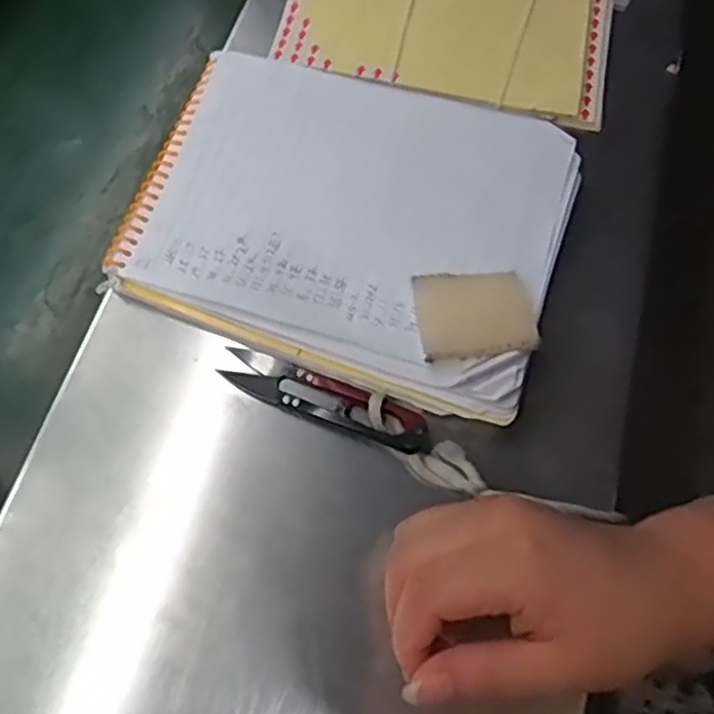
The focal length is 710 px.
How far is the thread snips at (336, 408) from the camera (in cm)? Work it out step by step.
Edge pixels: (217, 370), (430, 445)
Actual size ≈ 10.8 cm
Size in the image = √((430 − 217)² + (445 − 370)²) = 226 px
Depth = focal length × actual size ÷ size in the image = 710 × 10.8 ÷ 226 = 33.9 cm
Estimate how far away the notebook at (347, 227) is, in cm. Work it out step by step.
Edge pixels: (146, 178), (549, 285)
Actual size ≈ 21.7 cm
Size in the image = √((549 − 146)² + (285 − 178)²) = 417 px
Depth = focal length × actual size ÷ size in the image = 710 × 21.7 ÷ 417 = 36.9 cm
